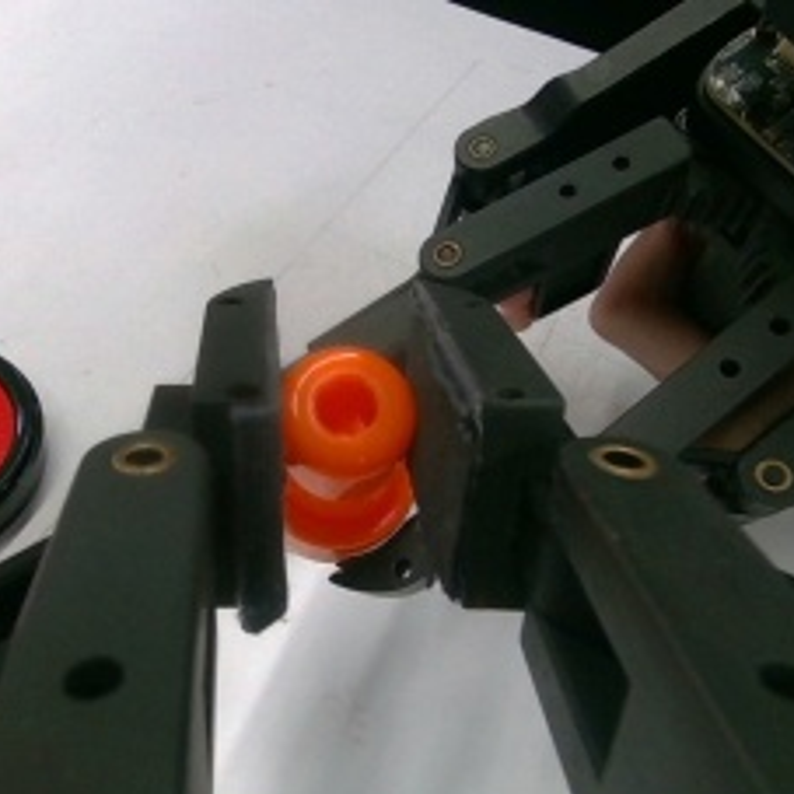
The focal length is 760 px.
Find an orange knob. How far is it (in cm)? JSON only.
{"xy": [348, 397], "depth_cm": 10.2}
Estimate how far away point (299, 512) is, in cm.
10.6
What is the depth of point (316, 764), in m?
0.166
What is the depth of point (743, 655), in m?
0.052
